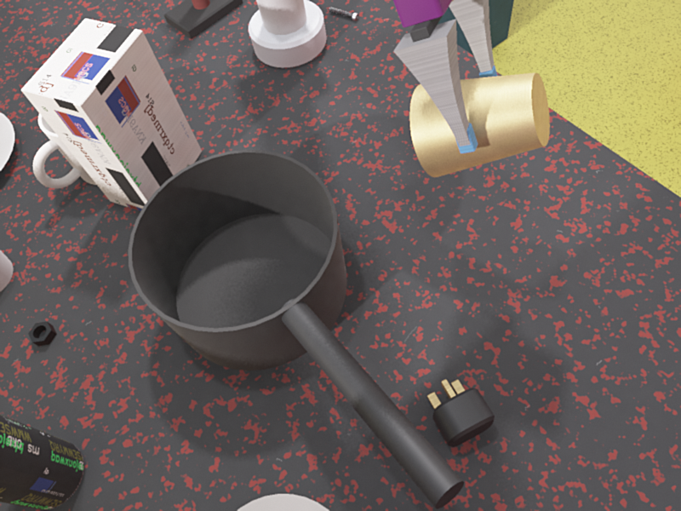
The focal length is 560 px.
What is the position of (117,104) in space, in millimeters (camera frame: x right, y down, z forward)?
(-192, -130, 486)

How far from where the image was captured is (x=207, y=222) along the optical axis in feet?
1.801

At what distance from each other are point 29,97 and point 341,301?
1.034 feet

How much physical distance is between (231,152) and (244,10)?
13.38 inches

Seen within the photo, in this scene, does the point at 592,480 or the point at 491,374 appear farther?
the point at 491,374

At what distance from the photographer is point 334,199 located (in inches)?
22.52

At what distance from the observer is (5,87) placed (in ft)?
2.355

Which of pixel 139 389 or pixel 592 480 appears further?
pixel 139 389

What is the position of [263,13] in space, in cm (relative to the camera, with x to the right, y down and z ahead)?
(-8.7, -27.3, 63.7)

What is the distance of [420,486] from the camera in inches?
12.65

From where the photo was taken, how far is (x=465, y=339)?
19.04 inches

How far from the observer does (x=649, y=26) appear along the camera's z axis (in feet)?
5.520

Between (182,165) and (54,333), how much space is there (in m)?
0.208

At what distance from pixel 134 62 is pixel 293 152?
0.601ft

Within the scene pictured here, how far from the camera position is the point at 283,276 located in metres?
0.530

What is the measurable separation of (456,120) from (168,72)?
18.98 inches

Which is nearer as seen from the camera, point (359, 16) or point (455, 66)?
point (455, 66)

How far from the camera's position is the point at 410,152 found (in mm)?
591

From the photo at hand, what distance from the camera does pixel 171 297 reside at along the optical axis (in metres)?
0.519

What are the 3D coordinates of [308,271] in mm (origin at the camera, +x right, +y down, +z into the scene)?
(-30, 15, 530)

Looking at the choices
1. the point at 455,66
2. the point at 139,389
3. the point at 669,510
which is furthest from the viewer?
the point at 139,389

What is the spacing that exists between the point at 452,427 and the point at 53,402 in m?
0.345

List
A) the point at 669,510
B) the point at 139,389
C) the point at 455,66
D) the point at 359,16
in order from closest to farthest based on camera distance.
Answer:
the point at 455,66, the point at 669,510, the point at 139,389, the point at 359,16
